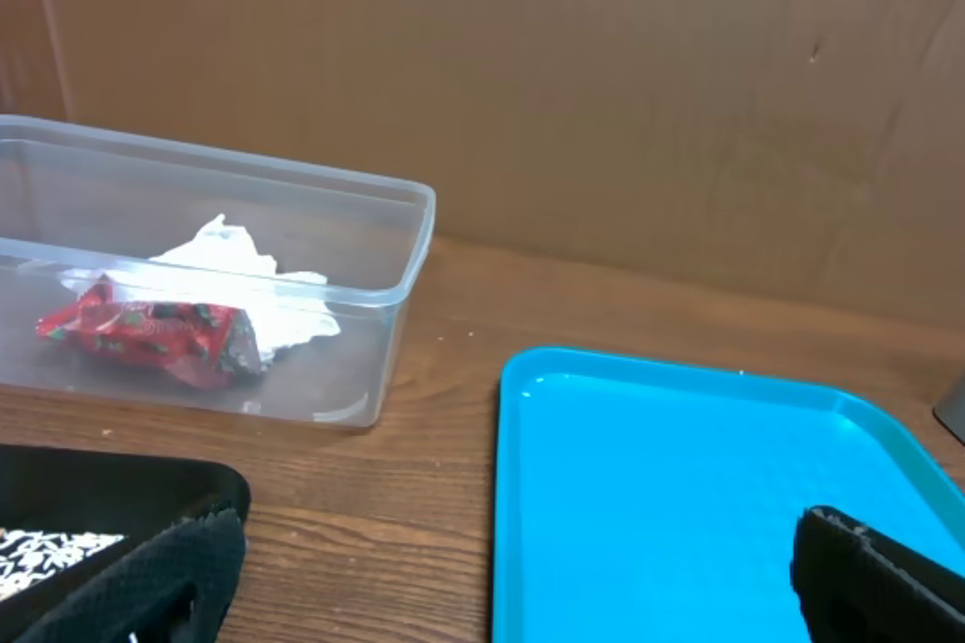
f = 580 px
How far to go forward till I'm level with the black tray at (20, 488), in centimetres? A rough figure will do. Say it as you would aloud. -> Twelve centimetres
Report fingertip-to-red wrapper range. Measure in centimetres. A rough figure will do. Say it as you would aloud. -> Twenty-eight centimetres
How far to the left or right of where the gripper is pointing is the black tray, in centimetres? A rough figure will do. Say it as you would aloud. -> Left twenty-one centimetres
